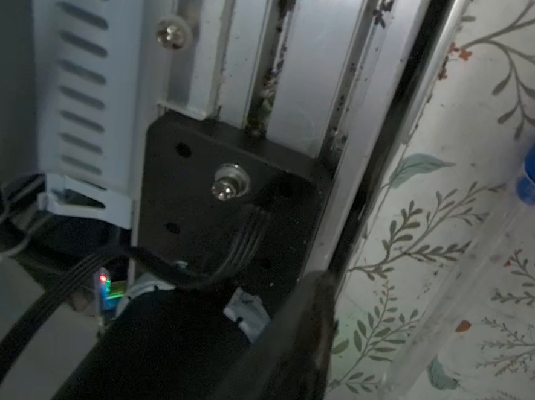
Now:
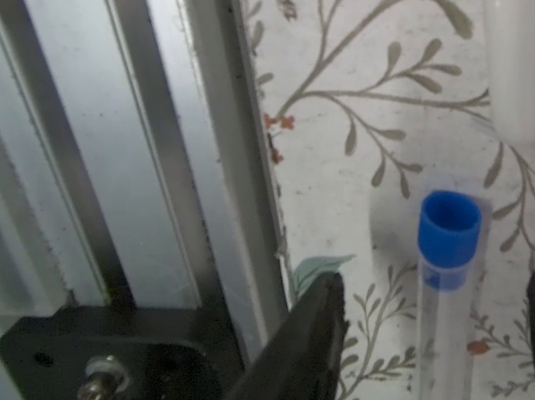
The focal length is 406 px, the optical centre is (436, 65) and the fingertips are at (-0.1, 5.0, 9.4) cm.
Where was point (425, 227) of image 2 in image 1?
out of view
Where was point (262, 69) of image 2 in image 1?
[470, 12]
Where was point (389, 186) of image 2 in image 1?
[508, 127]
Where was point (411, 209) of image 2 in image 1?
[516, 149]
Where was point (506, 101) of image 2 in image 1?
out of view
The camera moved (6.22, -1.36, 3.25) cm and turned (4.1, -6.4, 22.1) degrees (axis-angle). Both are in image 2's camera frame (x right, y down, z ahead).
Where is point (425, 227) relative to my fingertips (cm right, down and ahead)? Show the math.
Match in image 1: out of view, so can't triangulate
Depth by eye ≈ 9.5 cm
Right of the camera ≈ -0.3 cm
Down from the camera ≈ 3.6 cm
From the fingertips = (right, down, depth) − fingertips = (-0.3, 3.6, 9.5) − (-0.1, 5.0, 9.4) = (-0.2, -1.4, 0.1) cm
Would closing now pinch that exact spot? maybe
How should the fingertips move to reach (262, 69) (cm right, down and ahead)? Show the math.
Match in image 1: (470, 12)
Lens distortion: small
Without the rotation = (470, 12) rotated by (-4.1, 6.4, -22.1) degrees = (498, 23)
Shift in x = 498 − 262 = 236 px
Pixels from centre = 498 − 436 = 62 px
Depth = (focal length × move right − pixels from centre × move ahead) ÷ shift = (406 × 6.22 − 62 × 3.25) ÷ 236 = (2525.32 − 201.5) ÷ 236 = 2323.82 ÷ 236 = 9.8 cm
Right of the camera = (x − centre x) × depth ÷ focal length = (262 − 436) × 9.8 ÷ 406 = -4.2 cm
Down from the camera = (y − centre y) × depth ÷ focal length = (69 − 65) × 9.8 ÷ 406 = 0.1 cm
From the fingertips = (right, down, depth) − fingertips = (-4.2, 0.1, 9.8) − (-0.1, 5.0, 9.4) = (-4.1, -4.9, 0.4) cm
Would closing now pinch that exact spot? no
